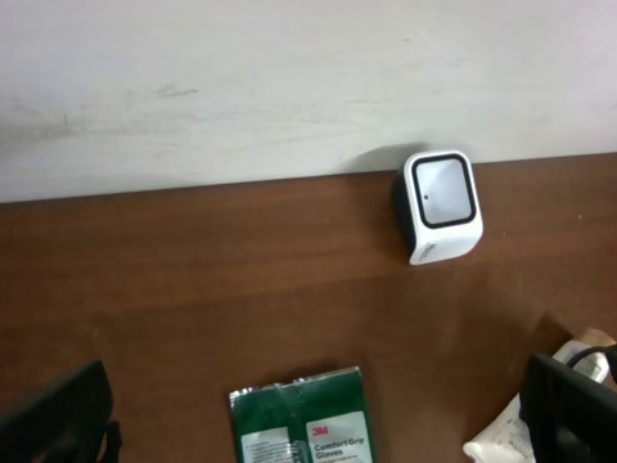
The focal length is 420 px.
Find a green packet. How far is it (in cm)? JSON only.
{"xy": [301, 419], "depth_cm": 43.8}
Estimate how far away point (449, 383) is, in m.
0.48
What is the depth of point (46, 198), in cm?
51.3
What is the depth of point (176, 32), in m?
0.33
